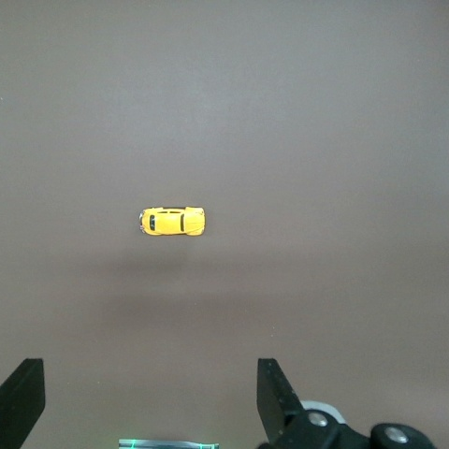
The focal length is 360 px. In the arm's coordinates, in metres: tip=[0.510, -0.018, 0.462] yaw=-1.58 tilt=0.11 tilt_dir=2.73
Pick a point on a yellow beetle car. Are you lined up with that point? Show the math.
Yellow beetle car: at (156, 220)
Where the gripper would land: (180, 214)
Offset right in the picture ≈ -0.039 m
Offset up in the picture ≈ -0.008 m
Picture right, in the arm's axes = (cos(yaw), sin(yaw)) = (cos(-1.58), sin(-1.58)) = (-0.009, -1.000)
Picture up, in the arm's axes = (-sin(yaw), cos(yaw)) = (1.000, -0.009)
Move = offset right · picture right + offset up · picture up = -0.039 · (-0.009, -1.000) + (-0.008) · (1.000, -0.009) = (-0.008, 0.039) m
Goal = tip + move = (0.510, -0.018) + (-0.008, 0.039) = (0.502, 0.021) m
Length of the move = √((-0.008)² + 0.039²) = 0.040 m
Lined up (within 0.02 m)? 0.040 ≥ 0.02, so no
